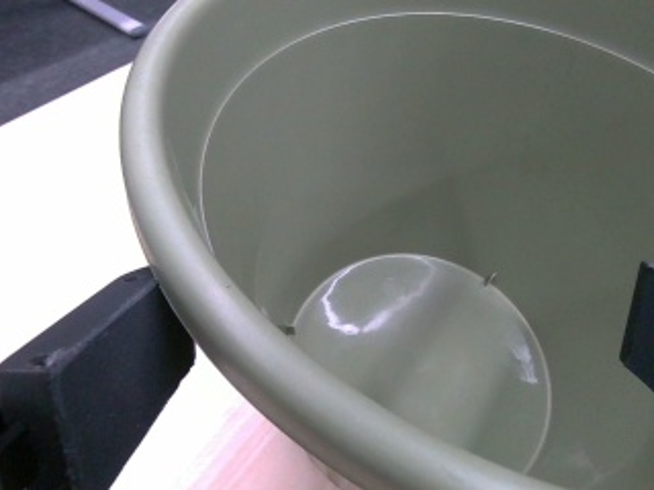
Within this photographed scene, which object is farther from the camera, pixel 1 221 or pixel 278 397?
pixel 1 221

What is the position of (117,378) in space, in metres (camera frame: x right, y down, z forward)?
(-0.031, 0.020, 0.069)

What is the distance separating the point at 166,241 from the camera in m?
0.078

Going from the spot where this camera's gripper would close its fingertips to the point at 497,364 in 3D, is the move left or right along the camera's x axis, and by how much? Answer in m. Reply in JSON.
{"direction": "right", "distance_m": 0.057}

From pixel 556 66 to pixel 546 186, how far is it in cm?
5.1

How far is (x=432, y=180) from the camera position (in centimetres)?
20.3

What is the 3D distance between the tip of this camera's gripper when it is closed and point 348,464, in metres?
0.060

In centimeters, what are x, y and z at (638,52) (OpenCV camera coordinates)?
(12.3, -7.6, 16.3)

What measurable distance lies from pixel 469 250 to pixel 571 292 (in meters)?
0.050

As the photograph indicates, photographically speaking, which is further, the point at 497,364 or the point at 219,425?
the point at 219,425

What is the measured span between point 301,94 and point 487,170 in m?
0.091

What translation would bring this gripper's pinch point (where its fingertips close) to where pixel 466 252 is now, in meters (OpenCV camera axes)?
(0.049, -0.004, 0.101)

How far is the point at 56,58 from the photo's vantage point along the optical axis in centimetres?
159.2

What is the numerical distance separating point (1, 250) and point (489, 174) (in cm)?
31.9

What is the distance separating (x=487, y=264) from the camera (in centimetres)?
21.1

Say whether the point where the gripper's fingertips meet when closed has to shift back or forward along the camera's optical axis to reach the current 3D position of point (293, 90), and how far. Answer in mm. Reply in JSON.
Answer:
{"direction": "forward", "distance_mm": 55}

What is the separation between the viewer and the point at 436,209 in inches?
8.19

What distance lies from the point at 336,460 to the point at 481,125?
16.9cm

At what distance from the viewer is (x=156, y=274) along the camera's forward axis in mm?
78

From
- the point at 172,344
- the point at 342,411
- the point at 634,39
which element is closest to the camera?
the point at 342,411

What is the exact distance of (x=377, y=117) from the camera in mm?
187

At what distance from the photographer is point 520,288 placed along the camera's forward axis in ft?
0.673

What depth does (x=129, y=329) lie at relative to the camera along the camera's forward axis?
7.1 cm

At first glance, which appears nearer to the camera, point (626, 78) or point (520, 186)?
point (626, 78)

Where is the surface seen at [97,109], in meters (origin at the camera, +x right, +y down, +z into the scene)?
(-0.202, -0.121, 0.412)

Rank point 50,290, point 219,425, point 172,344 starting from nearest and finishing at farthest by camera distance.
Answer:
point 172,344 < point 219,425 < point 50,290

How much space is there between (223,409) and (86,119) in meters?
0.291
